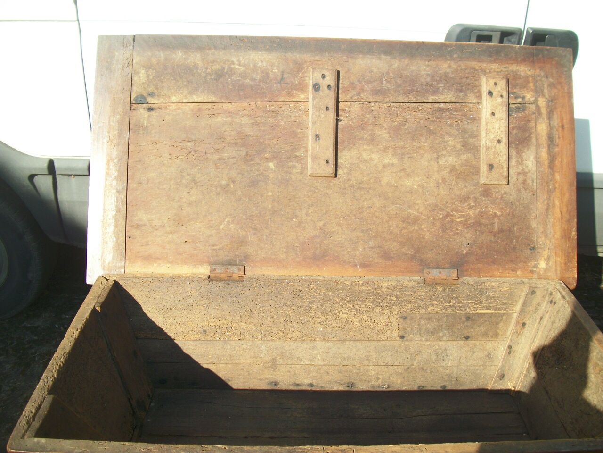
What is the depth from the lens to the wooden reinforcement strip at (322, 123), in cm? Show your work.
Edge pixels: (323, 68), (322, 176)
True size across the line of sight ≈ 23.5 cm
Apparent size = sqrt((323 - 322)^2 + (176 - 68)^2) = 108 px
Focal length ≈ 560 px
Distance from the camera = focal length * true size / apparent size = 560 * 23.5 / 108 = 121.9 cm
